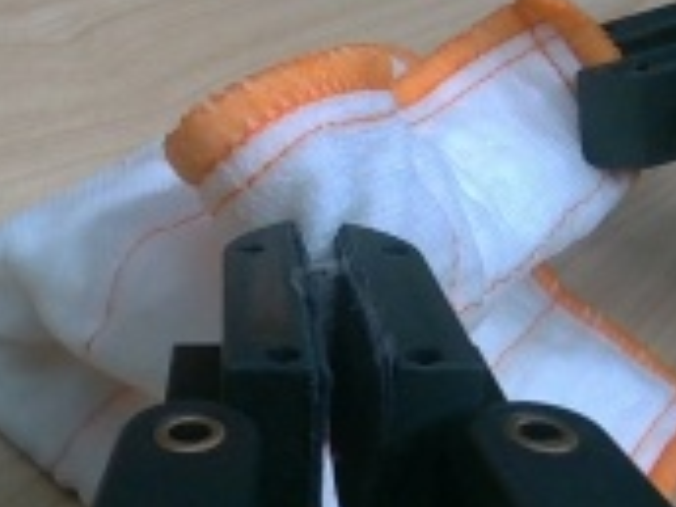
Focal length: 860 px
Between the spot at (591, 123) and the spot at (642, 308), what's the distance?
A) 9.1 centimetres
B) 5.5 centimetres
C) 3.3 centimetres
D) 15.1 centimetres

A

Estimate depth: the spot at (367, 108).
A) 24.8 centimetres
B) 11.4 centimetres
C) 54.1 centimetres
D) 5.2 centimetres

B

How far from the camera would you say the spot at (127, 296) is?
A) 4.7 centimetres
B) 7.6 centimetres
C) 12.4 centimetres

C

